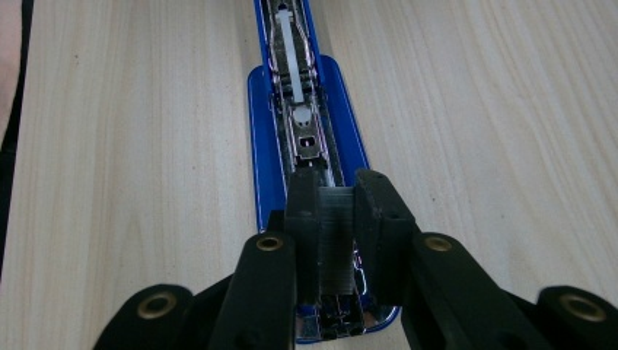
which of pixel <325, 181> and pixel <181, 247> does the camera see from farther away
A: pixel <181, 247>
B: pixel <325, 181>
A
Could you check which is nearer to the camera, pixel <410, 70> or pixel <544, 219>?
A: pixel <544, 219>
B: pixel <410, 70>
A
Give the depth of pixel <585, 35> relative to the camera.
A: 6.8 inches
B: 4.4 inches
A
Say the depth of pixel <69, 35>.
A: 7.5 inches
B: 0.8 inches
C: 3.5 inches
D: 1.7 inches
A
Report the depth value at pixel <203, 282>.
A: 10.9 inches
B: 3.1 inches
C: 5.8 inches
C
